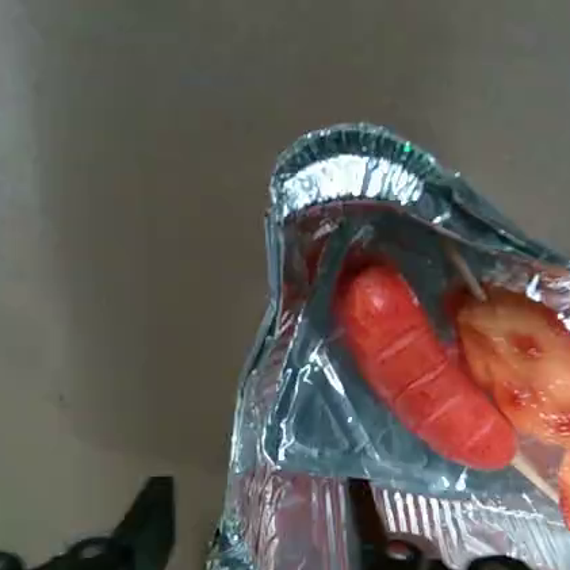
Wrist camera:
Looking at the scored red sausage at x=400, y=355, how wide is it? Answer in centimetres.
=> 2.7 centimetres
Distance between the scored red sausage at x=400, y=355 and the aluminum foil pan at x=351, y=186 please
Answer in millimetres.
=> 68 millimetres
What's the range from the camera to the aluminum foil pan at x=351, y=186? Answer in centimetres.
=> 13.1 centimetres
